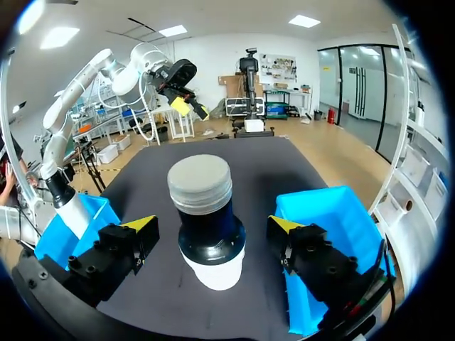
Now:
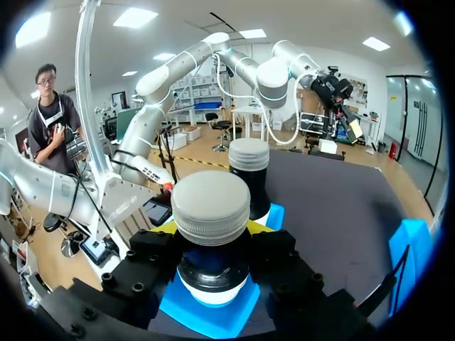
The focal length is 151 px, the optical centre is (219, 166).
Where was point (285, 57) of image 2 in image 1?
[135, 58]
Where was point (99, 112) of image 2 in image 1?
[38, 140]
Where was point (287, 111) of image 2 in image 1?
[212, 100]
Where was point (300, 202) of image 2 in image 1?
[154, 191]
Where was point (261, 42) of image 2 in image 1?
[183, 37]
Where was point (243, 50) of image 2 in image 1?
[165, 49]
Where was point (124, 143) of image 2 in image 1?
[42, 171]
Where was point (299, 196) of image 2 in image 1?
[156, 185]
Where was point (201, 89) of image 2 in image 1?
hidden
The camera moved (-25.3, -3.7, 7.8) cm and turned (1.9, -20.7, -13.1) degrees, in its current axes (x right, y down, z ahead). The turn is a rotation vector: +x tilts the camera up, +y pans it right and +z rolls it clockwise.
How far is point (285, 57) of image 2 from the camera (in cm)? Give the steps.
Same point in image 1: (135, 58)
Lens distortion: too large to triangulate
Depth by eye ≈ 33.6 cm
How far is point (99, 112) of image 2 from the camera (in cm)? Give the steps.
Same point in image 1: (38, 140)
Lens distortion: too large to triangulate
Depth by eye ≈ 386.6 cm
